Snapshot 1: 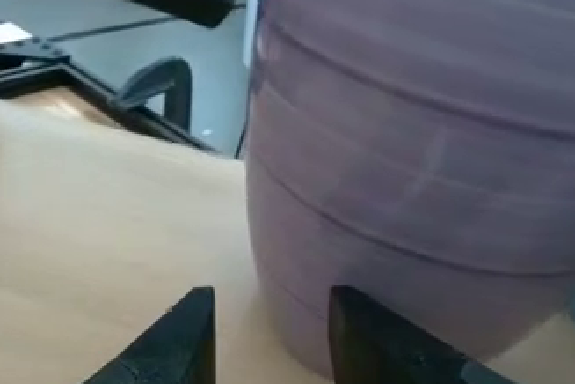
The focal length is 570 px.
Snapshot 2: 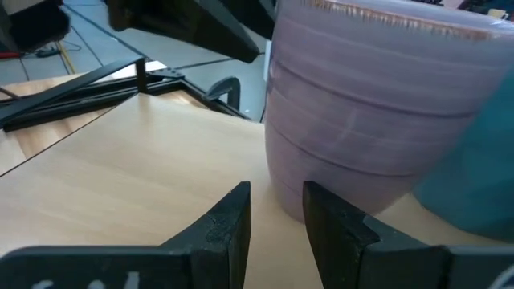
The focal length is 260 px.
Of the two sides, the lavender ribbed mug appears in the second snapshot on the right.
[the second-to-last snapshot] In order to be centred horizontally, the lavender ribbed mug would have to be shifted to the left.
